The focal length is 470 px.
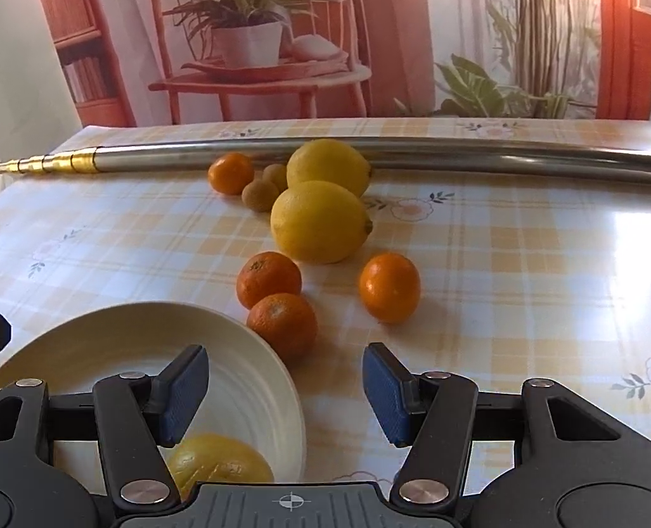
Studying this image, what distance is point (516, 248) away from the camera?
12.01 inches

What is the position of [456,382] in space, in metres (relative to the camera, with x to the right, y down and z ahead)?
(0.029, 0.026, 0.098)

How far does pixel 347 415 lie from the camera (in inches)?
8.94

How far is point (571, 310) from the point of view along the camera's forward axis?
25.4 cm

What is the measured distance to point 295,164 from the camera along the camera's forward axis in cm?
34.6

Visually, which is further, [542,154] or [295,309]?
[542,154]

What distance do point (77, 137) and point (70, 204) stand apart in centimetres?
24.7

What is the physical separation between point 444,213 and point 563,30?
1.631 ft

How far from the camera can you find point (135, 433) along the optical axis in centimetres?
7.2

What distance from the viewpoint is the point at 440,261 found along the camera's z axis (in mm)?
307

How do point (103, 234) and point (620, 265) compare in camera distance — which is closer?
point (620, 265)

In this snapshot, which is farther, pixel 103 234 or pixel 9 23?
pixel 9 23

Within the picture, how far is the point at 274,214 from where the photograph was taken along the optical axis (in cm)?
30.6

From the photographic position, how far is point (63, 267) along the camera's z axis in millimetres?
358

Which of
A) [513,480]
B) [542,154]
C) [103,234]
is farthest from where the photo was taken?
[103,234]

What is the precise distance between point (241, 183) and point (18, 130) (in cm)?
117.5

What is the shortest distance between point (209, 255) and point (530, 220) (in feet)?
0.783

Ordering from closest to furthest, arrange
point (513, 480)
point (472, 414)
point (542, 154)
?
point (513, 480), point (472, 414), point (542, 154)

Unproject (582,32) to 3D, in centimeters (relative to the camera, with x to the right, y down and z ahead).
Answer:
(40.4, -34.8, 59.0)

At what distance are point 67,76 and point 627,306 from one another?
3.840 ft

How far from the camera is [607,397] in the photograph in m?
0.205

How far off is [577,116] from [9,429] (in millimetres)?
816

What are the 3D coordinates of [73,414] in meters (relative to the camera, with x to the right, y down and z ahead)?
(-0.051, 0.032, 0.084)
